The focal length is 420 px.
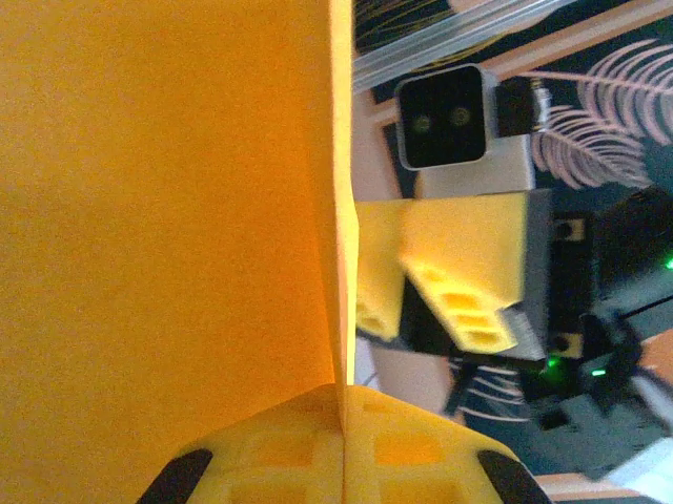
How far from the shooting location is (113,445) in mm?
148

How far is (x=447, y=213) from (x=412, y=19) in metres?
0.665

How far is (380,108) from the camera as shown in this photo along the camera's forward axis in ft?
2.533

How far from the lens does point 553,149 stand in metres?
0.679

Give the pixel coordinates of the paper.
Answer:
(159, 210)

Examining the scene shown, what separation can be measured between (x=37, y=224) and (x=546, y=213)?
179 millimetres

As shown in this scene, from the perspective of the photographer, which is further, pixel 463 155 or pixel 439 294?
pixel 463 155

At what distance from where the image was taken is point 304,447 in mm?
66

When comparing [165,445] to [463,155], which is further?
[463,155]

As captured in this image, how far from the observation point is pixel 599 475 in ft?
0.786

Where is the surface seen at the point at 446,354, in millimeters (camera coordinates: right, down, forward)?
(46, 41, 171)

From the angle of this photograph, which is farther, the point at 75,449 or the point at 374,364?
the point at 374,364

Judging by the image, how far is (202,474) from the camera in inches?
2.28

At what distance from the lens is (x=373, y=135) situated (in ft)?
2.539

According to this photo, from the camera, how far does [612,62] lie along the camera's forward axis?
2.127ft

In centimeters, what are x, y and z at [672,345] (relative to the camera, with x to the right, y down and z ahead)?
(51.0, 13.8, 62.2)

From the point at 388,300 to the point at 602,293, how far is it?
0.430ft

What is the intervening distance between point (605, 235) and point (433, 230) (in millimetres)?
151
